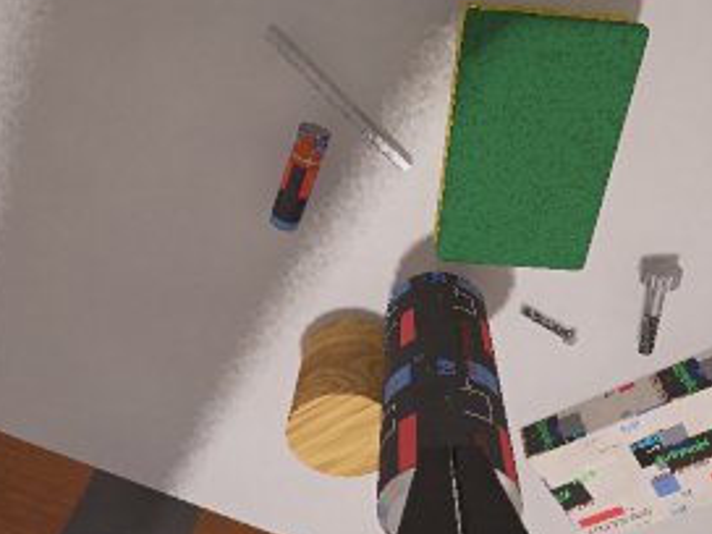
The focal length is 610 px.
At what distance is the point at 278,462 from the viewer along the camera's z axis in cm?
39.6

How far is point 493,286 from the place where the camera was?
0.317m

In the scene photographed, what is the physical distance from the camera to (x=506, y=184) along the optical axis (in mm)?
262

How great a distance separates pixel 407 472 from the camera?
206 mm

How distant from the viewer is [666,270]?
291 millimetres

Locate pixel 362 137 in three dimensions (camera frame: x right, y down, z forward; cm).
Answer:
(0.4, -5.8, 28.3)

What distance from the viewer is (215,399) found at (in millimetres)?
371

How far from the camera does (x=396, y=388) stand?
248mm

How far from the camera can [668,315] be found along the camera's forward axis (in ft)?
1.044
